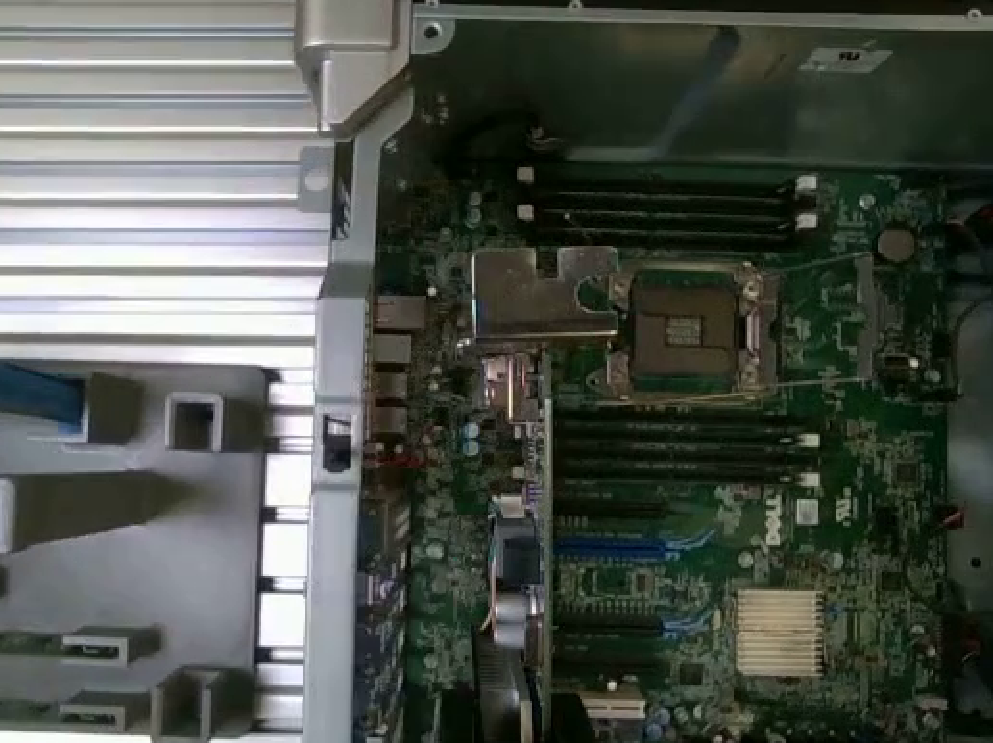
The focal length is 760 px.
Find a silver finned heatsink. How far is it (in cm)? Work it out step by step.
Location: (778, 623)
Endpoints: (736, 633), (823, 633)
Apparent span = 823 - 736 = 87 px
Actual span ≈ 4.7 cm
Depth = focal length × actual span / apparent span = 760 × 4.7 / 87 = 41.1 cm
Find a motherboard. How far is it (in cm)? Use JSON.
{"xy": [663, 392], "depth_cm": 40.5}
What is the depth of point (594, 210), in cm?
40.6
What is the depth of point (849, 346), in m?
0.41
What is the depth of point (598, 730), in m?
0.40
